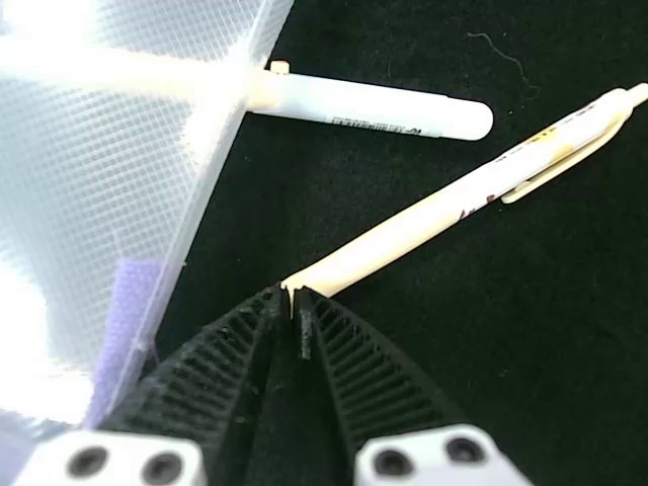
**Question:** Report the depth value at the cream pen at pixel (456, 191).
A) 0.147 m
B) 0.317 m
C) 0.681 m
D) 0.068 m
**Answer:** A

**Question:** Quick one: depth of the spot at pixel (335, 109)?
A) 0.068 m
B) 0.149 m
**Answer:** B

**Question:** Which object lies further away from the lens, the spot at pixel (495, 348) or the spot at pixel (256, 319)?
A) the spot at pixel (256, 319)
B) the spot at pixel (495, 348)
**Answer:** B

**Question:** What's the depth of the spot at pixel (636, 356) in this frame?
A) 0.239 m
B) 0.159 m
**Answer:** B

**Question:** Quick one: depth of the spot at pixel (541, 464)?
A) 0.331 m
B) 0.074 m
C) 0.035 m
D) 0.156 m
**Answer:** D

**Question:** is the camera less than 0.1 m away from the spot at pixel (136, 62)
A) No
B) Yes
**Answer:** A

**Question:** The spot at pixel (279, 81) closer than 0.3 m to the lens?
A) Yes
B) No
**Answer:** A

